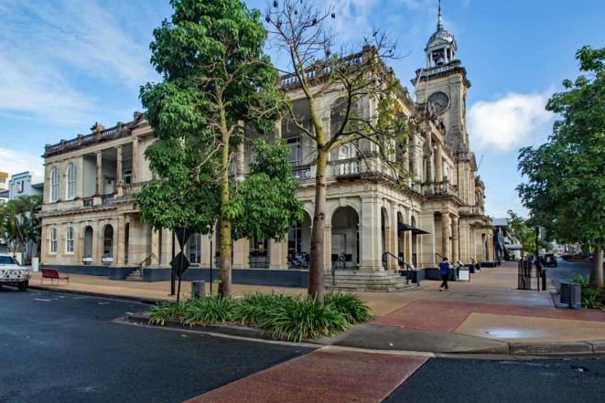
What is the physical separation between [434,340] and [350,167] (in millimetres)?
12409

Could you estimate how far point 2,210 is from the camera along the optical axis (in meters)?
36.0

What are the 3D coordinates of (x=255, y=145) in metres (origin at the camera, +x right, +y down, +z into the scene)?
(-1.40, -1.67, 12.45)

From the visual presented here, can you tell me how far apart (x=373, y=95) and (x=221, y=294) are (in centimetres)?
674

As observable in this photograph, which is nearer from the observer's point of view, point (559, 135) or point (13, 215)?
point (559, 135)

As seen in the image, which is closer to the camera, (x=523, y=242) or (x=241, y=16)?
(x=241, y=16)

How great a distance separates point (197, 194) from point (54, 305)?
726cm

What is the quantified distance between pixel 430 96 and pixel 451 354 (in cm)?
3715

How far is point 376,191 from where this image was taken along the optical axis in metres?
19.2

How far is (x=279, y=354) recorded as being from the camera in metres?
7.73

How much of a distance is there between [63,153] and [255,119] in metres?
27.9

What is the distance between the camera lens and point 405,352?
789 cm

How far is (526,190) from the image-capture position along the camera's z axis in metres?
13.7

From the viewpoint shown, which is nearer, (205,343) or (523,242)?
(205,343)

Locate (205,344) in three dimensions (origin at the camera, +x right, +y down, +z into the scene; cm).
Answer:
(-200, 294, 848)

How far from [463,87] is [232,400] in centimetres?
4143

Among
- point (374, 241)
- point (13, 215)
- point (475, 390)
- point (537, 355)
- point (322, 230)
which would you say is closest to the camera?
point (475, 390)

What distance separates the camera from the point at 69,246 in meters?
33.2

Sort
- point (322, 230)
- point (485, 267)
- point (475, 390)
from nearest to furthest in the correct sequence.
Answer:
1. point (475, 390)
2. point (322, 230)
3. point (485, 267)

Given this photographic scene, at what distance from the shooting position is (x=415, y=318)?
1108 cm

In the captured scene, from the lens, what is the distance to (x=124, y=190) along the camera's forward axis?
28.9 m

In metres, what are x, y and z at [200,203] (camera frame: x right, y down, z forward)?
(-3.02, 0.05, 12.26)

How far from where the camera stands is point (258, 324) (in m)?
9.53
